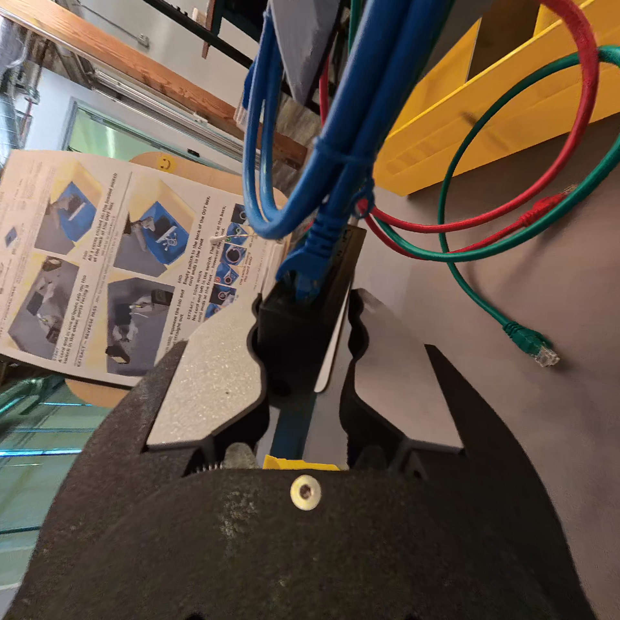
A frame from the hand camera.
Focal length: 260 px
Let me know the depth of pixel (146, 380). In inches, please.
3.0 in
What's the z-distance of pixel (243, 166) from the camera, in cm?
10.2 cm
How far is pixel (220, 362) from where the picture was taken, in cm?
8.3 cm
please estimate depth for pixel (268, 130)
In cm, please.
9.8 cm
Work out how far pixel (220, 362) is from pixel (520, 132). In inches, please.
11.6 in
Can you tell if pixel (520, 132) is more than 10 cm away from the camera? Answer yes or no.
yes
